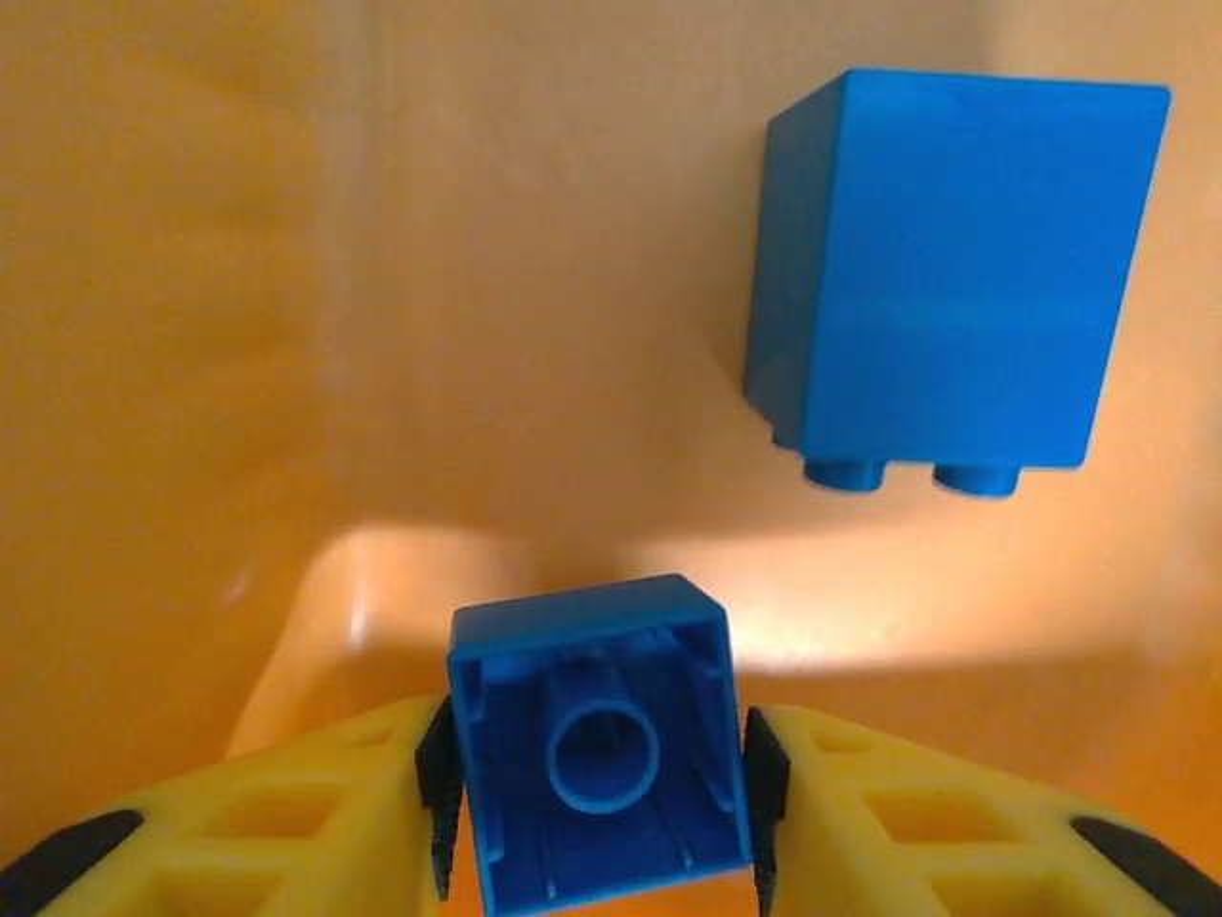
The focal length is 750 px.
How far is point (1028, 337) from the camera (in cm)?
7.7
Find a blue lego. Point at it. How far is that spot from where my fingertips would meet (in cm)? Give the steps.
Where the fingertips would meet: pixel (604, 739), depth ≈ 9.4 cm
Blue lego: pixel (598, 765), depth ≈ 9.1 cm
Ahead = object depth − fingertip depth = 9.1 − 9.4 = -0.3 cm
Right of the fingertips ≈ -0.1 cm
Down from the fingertips ≈ 0.2 cm
Total distance = √(ahead² + right² + down²) = √((-0.3)² + (-0.1)² + 0.2²) = 0.4 cm
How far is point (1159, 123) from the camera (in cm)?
7.1
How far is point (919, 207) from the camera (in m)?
0.073
